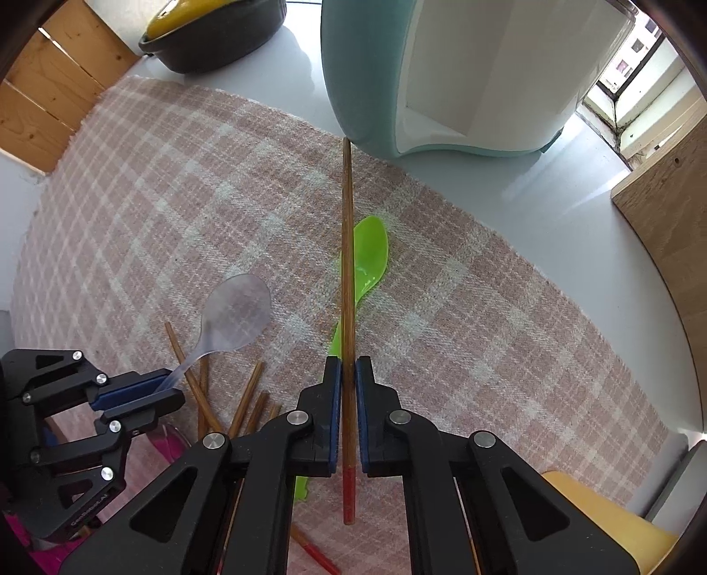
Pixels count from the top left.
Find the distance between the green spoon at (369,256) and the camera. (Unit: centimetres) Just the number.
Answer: 14.0
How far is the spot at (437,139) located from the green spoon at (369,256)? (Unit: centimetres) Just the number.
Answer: 7.8
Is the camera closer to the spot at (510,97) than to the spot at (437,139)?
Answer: yes
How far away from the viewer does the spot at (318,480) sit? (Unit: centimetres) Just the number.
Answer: 13.6
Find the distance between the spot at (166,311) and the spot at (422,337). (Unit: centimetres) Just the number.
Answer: 16.4
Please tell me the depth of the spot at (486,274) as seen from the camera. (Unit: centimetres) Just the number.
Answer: 13.9
